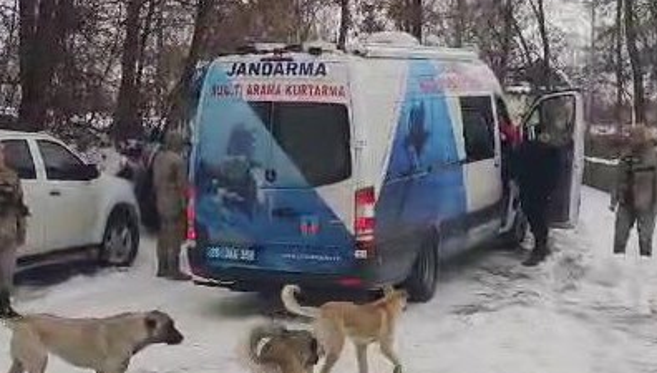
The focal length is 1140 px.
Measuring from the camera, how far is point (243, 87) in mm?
9955

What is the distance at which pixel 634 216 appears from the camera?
12300mm

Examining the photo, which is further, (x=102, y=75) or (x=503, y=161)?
(x=102, y=75)

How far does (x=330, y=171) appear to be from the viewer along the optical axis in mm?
9674

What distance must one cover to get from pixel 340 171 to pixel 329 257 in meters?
0.74

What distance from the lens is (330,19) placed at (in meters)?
23.6

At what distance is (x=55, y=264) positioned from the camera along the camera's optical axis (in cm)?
1203

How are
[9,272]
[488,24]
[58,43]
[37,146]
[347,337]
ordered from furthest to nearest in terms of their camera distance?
[488,24], [58,43], [37,146], [9,272], [347,337]

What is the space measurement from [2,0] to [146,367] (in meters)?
8.90

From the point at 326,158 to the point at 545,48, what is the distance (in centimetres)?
2644

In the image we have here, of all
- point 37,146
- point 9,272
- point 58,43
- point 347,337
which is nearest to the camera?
point 347,337

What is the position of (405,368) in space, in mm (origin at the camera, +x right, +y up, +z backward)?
(565, -1340, -8378)

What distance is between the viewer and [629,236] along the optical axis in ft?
42.3

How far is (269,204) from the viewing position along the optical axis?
386 inches

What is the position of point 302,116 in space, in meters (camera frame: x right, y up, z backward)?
(-0.22, 0.60, -9.76)

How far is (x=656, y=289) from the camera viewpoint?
11.0 m

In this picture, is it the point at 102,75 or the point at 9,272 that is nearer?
the point at 9,272

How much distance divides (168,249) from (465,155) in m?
3.36

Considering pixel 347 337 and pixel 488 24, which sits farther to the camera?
pixel 488 24

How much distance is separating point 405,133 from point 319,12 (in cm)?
1230

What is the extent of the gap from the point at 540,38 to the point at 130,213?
79.1 feet

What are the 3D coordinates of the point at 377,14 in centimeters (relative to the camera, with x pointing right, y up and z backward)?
(88, 310, -2042)

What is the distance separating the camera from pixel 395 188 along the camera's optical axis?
33.3 ft
